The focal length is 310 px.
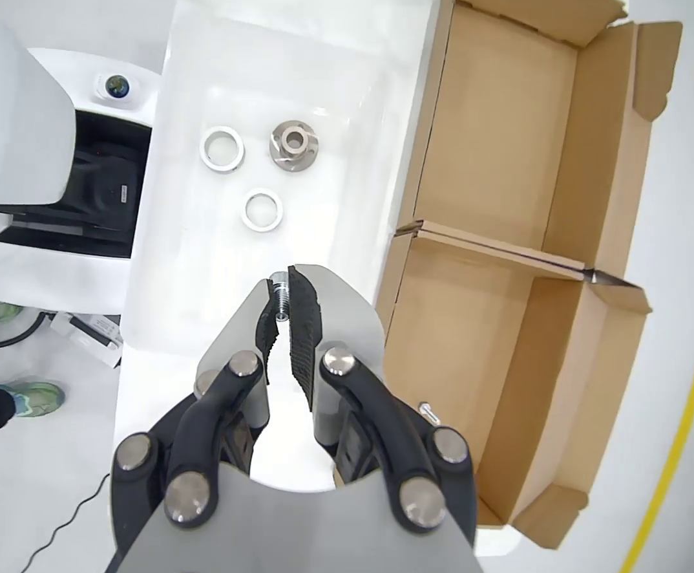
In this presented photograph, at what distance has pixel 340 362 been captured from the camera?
8.6 cm

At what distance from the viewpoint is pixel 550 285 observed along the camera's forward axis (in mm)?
413

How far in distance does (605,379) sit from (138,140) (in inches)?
40.65

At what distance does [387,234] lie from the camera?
1.275ft

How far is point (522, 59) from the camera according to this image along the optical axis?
40.5cm

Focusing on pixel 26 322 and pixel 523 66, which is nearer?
pixel 523 66

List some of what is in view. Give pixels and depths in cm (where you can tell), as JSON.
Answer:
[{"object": "rings", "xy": [223, 149]}, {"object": "hub", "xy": [295, 146], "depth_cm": 34.6}, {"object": "small threaded bolt", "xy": [281, 299]}]

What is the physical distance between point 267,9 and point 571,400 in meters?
0.644

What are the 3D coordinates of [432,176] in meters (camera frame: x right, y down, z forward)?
(0.101, -0.134, 0.392)

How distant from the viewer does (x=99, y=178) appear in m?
0.647

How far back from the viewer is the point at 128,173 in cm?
69.0

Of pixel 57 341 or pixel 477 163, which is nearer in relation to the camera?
pixel 477 163

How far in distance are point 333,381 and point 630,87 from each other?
520mm

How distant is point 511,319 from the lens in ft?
1.425

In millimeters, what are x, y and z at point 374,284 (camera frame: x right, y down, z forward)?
(29, -2, 392)

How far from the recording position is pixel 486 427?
444mm

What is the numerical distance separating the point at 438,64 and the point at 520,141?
150 mm

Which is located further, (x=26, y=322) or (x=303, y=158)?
(x=26, y=322)
